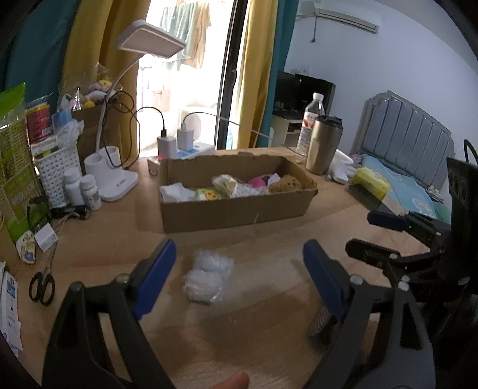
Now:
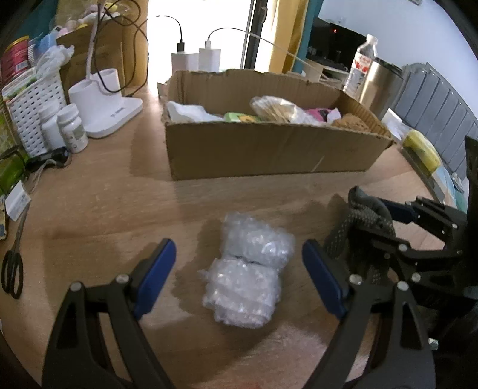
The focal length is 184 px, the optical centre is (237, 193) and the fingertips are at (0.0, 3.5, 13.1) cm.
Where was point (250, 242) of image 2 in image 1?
[206, 261]
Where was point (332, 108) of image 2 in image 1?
[273, 173]
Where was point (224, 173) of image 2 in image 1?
[195, 229]
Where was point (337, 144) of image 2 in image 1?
[265, 204]
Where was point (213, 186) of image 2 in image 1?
[189, 236]
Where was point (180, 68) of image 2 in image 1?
[164, 154]
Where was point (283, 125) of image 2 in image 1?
[227, 199]
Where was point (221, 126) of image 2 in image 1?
[190, 204]
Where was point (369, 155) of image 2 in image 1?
[298, 204]
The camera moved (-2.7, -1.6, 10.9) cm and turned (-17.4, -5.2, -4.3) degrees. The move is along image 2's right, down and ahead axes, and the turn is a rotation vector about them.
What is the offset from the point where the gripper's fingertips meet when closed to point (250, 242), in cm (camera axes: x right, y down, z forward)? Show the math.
Same point in image 1: (206, 261)
Lens distortion: too large to triangulate
Depth by eye ~ 10.4 cm
Right of the camera = (x - centre x) * depth / focal length = (250 - 237) * 10.4 / 184 = 0.7 cm
Down from the camera = (y - centre y) * depth / focal length = (242 - 193) * 10.4 / 184 = 2.8 cm
Offset = (right, down, depth) - fingertips = (0.7, 2.8, 10.4) - (0.0, 3.5, 13.1) = (0.7, -0.7, -2.7) cm
Would the fingertips close on that exact spot? maybe
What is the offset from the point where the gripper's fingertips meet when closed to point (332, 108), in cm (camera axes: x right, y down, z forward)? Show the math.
Same point in image 1: (273, 173)
Lens distortion: too large to triangulate
Depth by eye ~ 25.2 cm
Right of the camera ~ 15.8 cm
Down from the camera ~ -14.1 cm
Offset = (right, down, depth) - fingertips = (15.8, -14.1, 25.2) - (0.0, 3.5, 13.1) = (15.8, -17.6, 12.1) cm
Would the fingertips close on that exact spot? no
